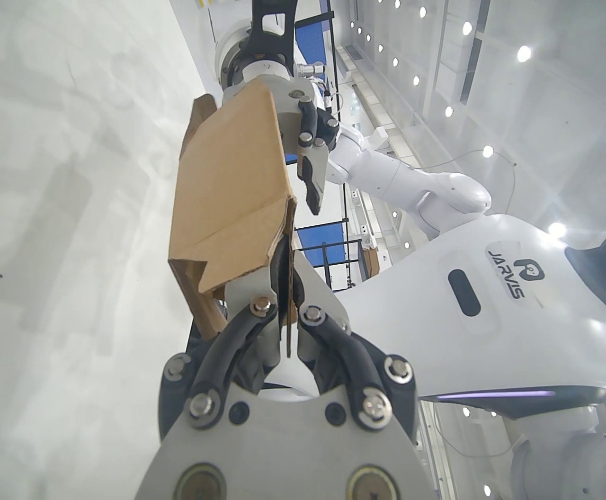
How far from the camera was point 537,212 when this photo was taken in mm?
3247

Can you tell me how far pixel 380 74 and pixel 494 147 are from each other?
367.5cm

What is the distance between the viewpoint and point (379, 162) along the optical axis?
449mm

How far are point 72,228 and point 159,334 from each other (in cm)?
15.6

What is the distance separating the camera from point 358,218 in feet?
17.794

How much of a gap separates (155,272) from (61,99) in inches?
7.92

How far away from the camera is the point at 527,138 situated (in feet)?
10.093

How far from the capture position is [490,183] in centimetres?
388.0

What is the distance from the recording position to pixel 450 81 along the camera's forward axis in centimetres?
398.4

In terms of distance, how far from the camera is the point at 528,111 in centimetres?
294.8

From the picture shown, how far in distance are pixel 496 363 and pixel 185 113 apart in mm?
616

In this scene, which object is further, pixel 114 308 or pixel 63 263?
pixel 114 308

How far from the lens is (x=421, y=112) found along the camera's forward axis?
498.0 centimetres

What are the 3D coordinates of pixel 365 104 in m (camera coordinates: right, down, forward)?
(1.975, -3.903, 5.768)

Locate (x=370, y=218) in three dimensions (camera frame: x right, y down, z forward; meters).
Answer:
(2.008, -0.882, 5.611)

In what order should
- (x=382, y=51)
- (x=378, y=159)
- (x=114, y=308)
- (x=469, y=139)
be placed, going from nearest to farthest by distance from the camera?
(x=114, y=308), (x=378, y=159), (x=469, y=139), (x=382, y=51)

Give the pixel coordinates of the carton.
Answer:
(227, 189)

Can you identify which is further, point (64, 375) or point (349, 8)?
point (349, 8)
